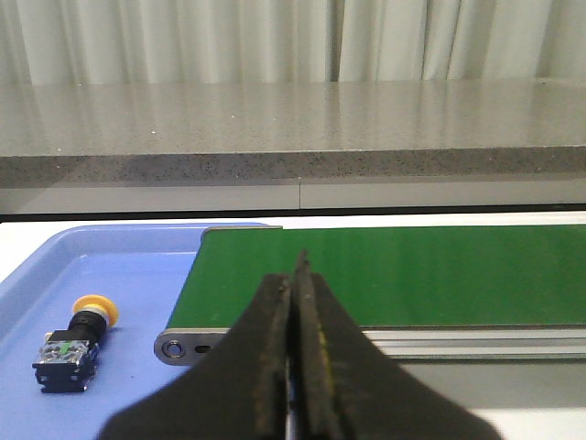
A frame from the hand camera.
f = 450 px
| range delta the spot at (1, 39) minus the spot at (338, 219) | 42.2 cm |
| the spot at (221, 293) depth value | 34.5 cm |
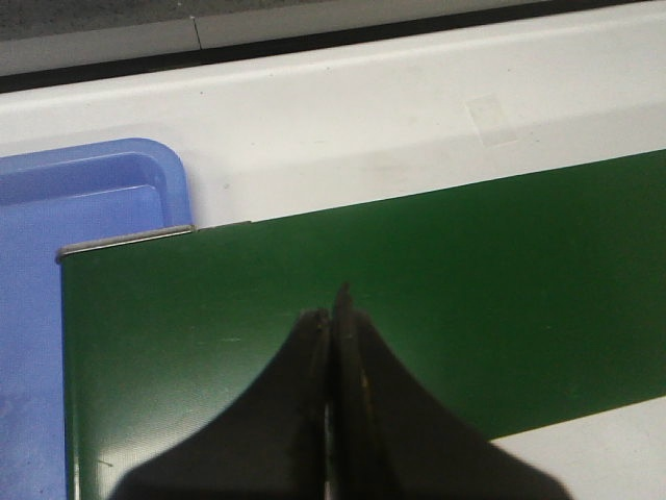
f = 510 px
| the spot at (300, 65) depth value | 44.6 cm |
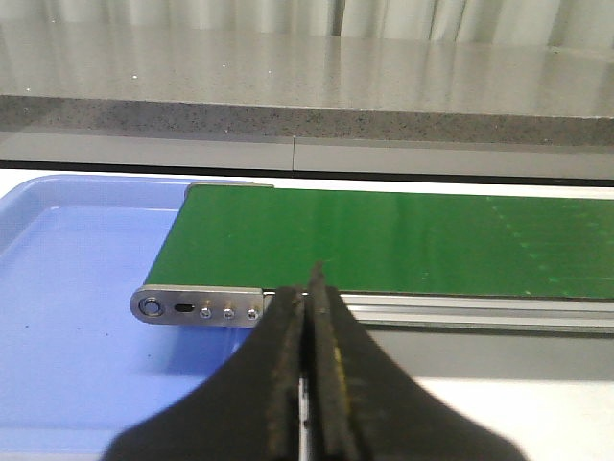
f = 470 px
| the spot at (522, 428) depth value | 30.3 cm |
